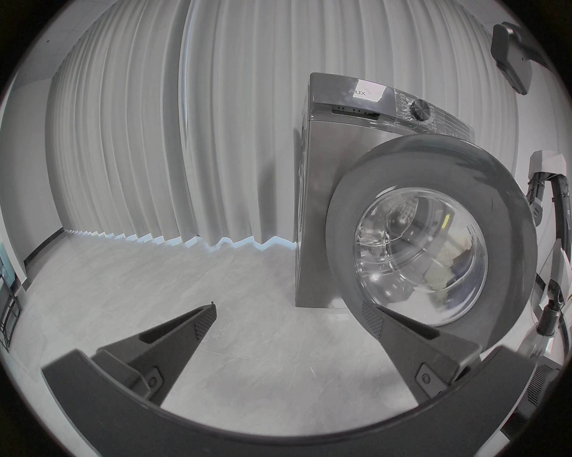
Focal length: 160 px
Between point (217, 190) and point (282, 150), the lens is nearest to point (282, 150).
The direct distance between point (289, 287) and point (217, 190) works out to seventy-six centimetres.
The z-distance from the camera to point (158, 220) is ninety-nine centimetres.
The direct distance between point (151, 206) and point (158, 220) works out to twelve centimetres.
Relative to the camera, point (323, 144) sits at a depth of thirty-four centimetres.
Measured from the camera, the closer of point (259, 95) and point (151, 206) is point (259, 95).
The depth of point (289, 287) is seventy-eight centimetres.
